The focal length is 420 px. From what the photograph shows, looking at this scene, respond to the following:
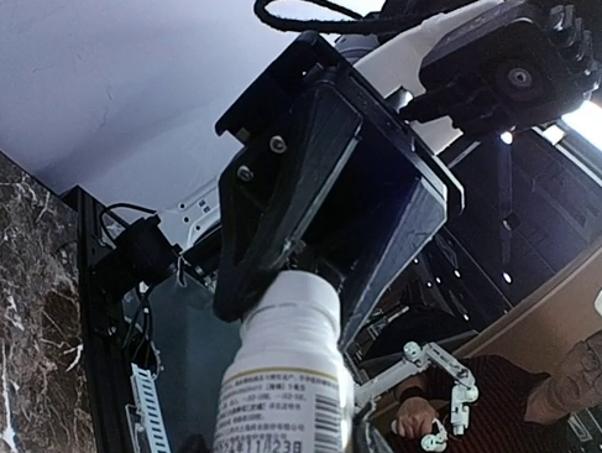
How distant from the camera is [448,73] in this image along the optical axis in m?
0.123

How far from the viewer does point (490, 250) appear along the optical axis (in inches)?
186.90

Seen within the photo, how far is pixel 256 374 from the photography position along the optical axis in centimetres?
9.1

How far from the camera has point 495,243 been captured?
457.6cm

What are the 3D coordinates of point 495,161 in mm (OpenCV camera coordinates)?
(1915, -630, 3857)

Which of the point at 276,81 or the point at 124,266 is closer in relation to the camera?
the point at 276,81

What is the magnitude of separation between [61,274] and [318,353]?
526 mm

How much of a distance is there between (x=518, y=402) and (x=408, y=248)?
1030mm

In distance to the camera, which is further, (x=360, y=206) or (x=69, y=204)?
(x=69, y=204)

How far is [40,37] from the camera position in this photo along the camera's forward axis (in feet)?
1.638

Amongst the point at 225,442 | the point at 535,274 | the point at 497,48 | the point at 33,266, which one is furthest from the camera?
the point at 535,274

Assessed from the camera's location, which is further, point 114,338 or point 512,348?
point 512,348

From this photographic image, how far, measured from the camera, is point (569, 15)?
93 mm

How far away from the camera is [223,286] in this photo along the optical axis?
0.410 ft

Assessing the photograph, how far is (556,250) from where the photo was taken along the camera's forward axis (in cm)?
365.5

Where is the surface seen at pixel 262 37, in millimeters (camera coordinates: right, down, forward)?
(-61, -315, 661)

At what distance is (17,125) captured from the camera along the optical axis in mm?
568

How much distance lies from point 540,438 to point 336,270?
102.0cm

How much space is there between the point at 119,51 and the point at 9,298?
399 millimetres

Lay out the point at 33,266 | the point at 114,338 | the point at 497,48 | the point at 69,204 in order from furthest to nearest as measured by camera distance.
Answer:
the point at 69,204
the point at 114,338
the point at 33,266
the point at 497,48

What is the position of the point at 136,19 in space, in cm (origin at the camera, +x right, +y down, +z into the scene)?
(-24.3, -31.2, 55.3)

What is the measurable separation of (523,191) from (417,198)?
170.68 inches

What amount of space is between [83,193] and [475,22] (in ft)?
2.387
